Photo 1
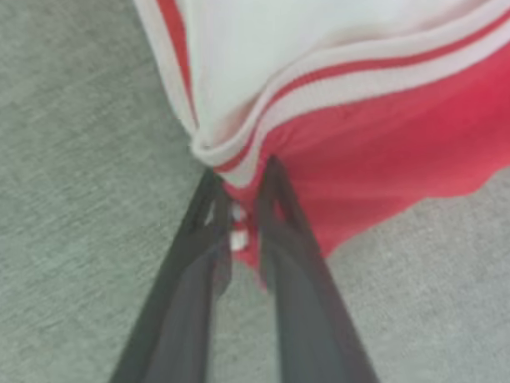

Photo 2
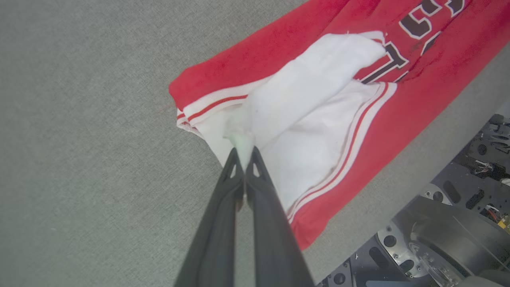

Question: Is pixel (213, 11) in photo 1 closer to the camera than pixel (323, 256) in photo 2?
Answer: yes

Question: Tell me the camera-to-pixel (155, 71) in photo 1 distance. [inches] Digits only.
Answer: 3.3

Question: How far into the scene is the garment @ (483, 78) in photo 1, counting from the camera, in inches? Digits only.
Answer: 3.6

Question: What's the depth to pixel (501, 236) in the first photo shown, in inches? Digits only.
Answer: 4.9

